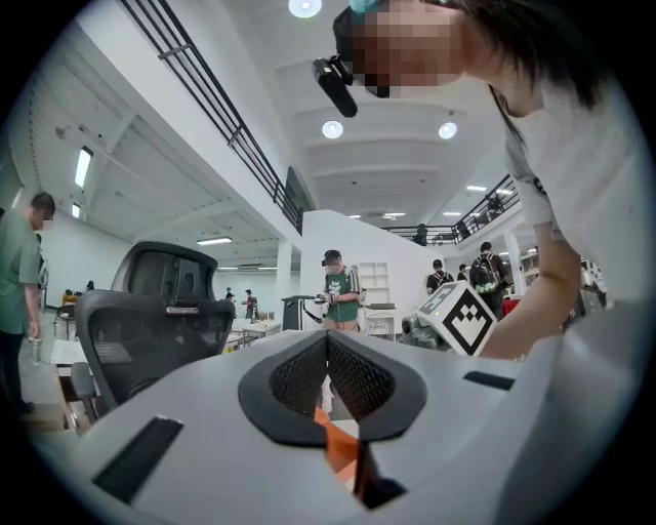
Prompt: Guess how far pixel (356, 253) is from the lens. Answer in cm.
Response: It's about 375.8 centimeters away.

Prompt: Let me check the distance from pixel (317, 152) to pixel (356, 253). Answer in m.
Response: About 2.937 meters, straight-line.

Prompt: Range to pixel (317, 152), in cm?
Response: Around 371.7 centimeters.

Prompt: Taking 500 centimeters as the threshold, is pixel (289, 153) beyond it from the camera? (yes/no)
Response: No

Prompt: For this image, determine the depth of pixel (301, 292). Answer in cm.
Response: 369.7 centimeters from the camera.

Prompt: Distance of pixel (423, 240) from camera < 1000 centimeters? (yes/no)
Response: Yes

